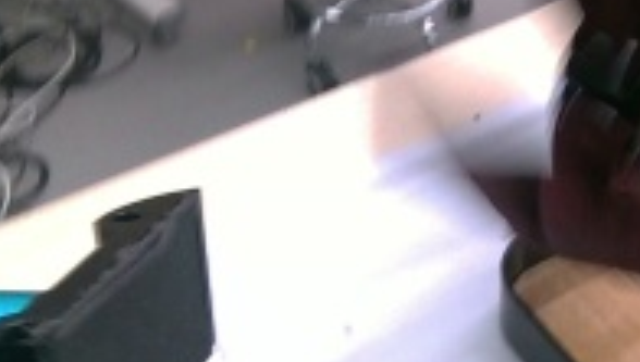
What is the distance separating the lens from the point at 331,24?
4.721 feet

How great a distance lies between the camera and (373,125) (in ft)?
1.11

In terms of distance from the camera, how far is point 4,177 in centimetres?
128.2

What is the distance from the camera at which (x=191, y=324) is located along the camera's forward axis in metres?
0.10

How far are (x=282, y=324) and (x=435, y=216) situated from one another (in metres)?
0.07

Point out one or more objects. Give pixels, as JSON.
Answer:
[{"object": "dark red tie", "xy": [628, 50]}]

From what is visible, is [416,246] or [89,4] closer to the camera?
[416,246]

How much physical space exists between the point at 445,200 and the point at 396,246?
0.03 meters

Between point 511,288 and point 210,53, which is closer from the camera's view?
point 511,288

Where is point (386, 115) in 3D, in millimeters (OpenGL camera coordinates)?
(33, 31, -342)

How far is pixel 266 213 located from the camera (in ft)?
0.94

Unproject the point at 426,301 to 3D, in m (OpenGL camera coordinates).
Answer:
(0.038, -0.043, -0.248)

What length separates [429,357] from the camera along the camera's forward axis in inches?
9.18

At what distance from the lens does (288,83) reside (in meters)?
1.36

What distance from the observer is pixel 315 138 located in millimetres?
338

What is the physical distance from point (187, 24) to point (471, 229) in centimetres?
134.7

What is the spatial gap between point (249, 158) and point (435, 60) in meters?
0.11

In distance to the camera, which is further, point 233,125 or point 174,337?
point 233,125
